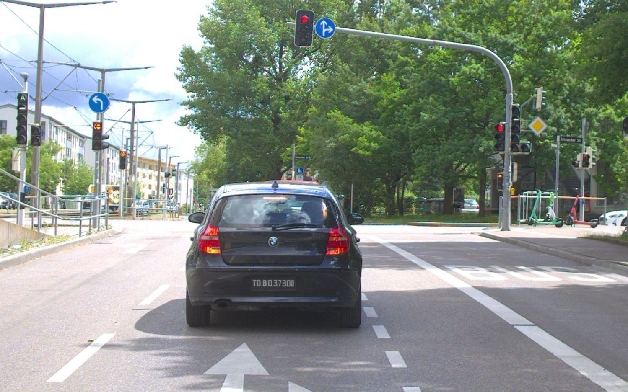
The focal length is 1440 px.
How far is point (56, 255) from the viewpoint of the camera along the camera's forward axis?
26.1 metres

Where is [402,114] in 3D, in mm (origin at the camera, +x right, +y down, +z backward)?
(4813, -4439, -78357)

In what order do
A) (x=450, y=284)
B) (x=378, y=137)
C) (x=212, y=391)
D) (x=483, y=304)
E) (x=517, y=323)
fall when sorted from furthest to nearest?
(x=378, y=137), (x=450, y=284), (x=483, y=304), (x=517, y=323), (x=212, y=391)

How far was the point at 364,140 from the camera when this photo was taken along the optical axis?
77442mm

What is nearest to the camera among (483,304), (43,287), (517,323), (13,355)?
(13,355)

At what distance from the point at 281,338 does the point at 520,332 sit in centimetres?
242

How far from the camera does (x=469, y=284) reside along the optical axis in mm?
19873

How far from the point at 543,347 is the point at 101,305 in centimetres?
582

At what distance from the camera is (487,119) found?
233ft

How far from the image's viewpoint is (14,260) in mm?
22398

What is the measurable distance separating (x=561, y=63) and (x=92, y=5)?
71.9 ft

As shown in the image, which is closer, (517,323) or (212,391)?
(212,391)

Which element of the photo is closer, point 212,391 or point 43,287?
point 212,391

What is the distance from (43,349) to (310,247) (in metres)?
2.62

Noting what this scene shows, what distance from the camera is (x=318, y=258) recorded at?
1327 centimetres

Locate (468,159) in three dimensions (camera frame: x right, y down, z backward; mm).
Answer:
(8357, -1930, -77337)

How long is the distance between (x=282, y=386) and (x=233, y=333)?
3.47 m

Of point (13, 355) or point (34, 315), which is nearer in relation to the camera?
point (13, 355)

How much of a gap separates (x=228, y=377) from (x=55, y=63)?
2190 inches

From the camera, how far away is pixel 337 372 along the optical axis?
36.6 ft

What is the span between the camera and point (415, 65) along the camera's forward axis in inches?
2845

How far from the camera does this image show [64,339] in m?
13.0

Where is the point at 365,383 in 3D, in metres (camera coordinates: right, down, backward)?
(0.38, 1.38, -10.63)
